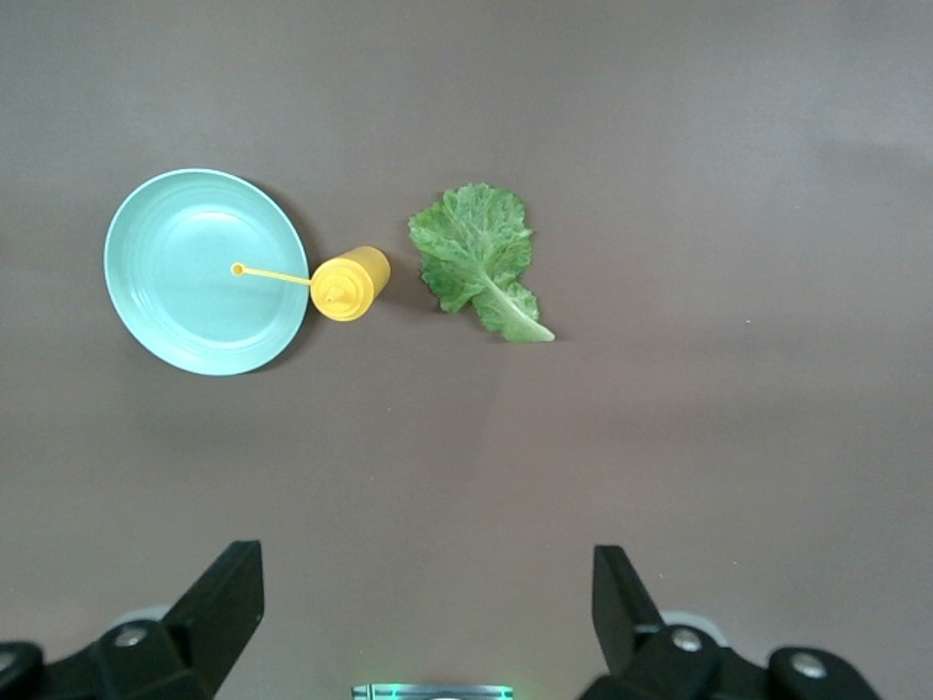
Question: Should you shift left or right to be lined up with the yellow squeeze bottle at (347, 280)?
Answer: Left.

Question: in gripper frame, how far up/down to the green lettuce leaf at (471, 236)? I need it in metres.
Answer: 0.125 metres up.

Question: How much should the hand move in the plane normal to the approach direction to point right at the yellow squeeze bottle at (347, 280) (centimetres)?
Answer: 7.7 centimetres to the left, 8.3 centimetres up.

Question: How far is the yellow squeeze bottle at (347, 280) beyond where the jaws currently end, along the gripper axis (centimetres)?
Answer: 26.3 centimetres.

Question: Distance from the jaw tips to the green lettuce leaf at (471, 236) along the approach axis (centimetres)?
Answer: 39.1 centimetres.

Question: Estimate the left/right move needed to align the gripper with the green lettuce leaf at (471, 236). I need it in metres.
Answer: 0.016 metres to the right.

